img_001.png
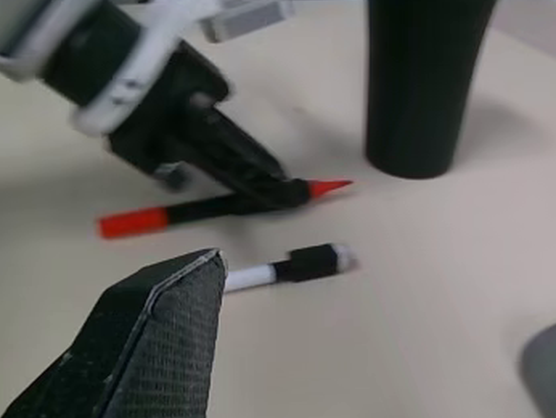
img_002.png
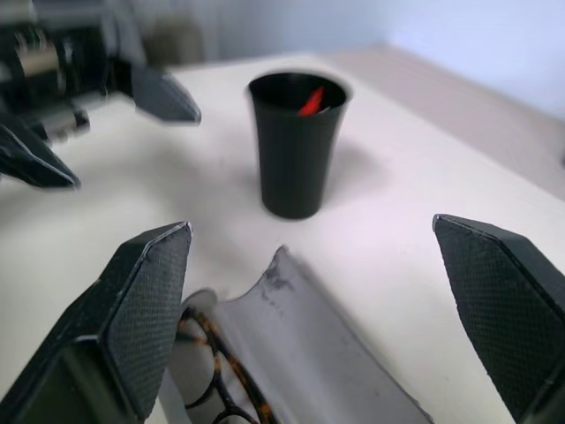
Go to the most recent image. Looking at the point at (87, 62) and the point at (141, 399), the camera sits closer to the point at (141, 399).
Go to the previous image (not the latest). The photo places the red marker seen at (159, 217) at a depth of 339 mm.
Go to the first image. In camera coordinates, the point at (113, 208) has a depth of 359 mm.
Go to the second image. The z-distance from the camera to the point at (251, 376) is 223 mm.
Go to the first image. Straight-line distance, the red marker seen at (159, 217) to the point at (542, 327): 197 mm.
